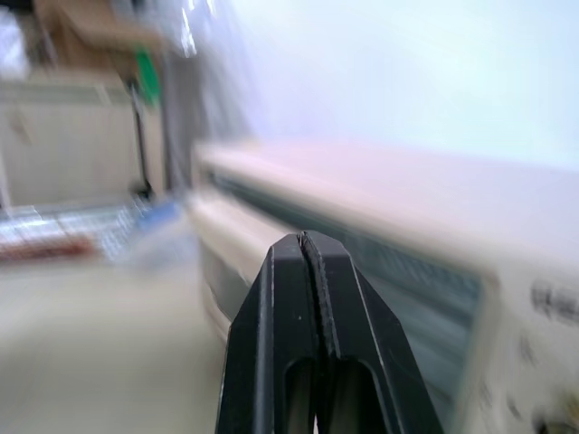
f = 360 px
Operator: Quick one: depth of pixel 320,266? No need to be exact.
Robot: Approximately 3 in.
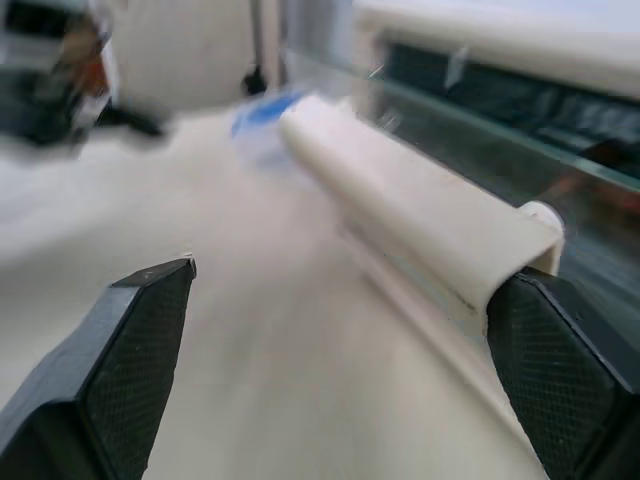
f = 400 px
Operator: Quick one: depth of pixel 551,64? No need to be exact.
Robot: Approximately 6 in.
